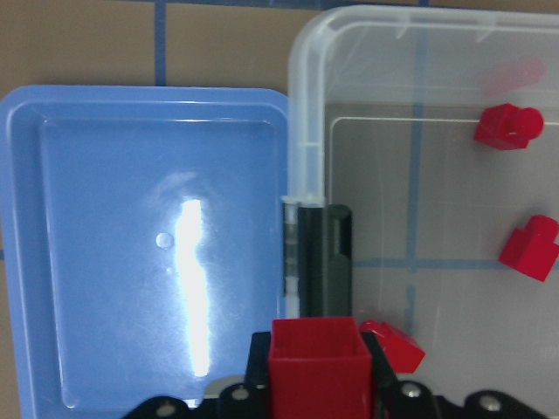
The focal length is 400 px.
Q: Could you tell me how far apart the spot at (430, 143) and the spot at (81, 405) really are?
A: 42.3 centimetres
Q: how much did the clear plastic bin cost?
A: I can't tell the bin's price from a photo.
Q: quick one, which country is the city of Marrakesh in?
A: Morocco
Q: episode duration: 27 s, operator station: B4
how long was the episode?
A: The episode lasted 27 s.
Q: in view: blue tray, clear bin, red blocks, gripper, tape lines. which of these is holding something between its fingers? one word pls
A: Gripper
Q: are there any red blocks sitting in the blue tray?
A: No, the blue tray is empty.
Q: 24 centimetres: is the spot at (119, 291) farther than that from the camera? Return a boolean.
A: true
Q: The spot at (81, 405) closer than the red block at (319, 366)? Return a boolean.
A: false
